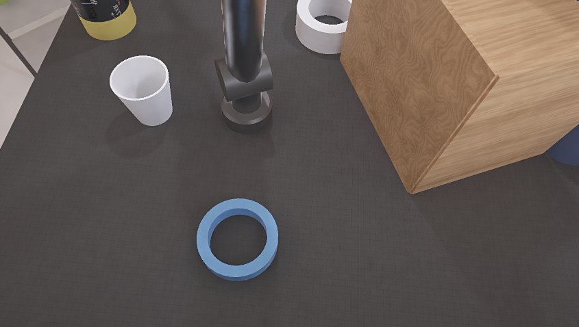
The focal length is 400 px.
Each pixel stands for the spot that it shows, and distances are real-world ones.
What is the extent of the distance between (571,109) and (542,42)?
0.525 feet

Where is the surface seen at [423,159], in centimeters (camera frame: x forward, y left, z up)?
(50.4, -16.9, 0.6)

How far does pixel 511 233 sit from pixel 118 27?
68.9 centimetres

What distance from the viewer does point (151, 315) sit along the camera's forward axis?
0.48 metres

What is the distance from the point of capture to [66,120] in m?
0.61

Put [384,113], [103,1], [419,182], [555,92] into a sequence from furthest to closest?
[103,1] > [384,113] > [419,182] > [555,92]

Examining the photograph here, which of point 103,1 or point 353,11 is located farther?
point 103,1

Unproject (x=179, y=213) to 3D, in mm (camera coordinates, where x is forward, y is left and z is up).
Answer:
(547, 151, -69)

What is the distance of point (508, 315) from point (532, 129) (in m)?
0.23

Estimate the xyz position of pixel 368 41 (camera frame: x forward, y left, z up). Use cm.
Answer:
(56.2, -11.2, 17.2)

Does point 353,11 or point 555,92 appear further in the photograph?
point 353,11

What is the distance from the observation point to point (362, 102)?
644mm

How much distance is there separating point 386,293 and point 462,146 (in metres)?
0.20

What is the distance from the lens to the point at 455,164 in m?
0.52

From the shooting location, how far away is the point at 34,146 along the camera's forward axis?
58.7 cm

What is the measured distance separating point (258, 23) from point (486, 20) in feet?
0.73

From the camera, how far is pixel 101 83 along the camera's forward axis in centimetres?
64.6

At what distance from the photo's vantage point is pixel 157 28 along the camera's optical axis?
706 mm

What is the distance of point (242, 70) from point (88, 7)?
32.0 centimetres

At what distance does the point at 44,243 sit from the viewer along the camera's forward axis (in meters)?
0.52

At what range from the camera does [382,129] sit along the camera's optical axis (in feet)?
1.96

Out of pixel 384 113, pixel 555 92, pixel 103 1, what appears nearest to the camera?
pixel 555 92
